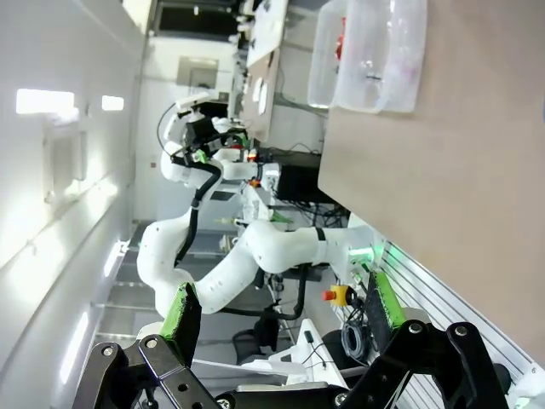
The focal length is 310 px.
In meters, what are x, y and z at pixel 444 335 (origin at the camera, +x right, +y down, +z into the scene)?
(0.058, 0.043, 0.090)

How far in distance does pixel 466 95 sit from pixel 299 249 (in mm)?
592

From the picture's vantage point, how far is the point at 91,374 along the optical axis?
0.076 m

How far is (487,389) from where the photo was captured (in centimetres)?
6.2

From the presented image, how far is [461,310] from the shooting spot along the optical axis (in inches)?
18.06

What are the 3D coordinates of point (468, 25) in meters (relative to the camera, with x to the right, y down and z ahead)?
(0.301, -0.289, 0.355)

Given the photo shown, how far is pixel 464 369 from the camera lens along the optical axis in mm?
72

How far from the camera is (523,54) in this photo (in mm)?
268

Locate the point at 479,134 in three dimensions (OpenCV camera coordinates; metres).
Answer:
(0.291, -0.109, 0.367)

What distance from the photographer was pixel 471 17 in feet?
1.131

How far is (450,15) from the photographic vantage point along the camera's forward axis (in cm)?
38.8

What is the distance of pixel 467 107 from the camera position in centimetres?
38.7

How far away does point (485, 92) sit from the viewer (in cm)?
34.6
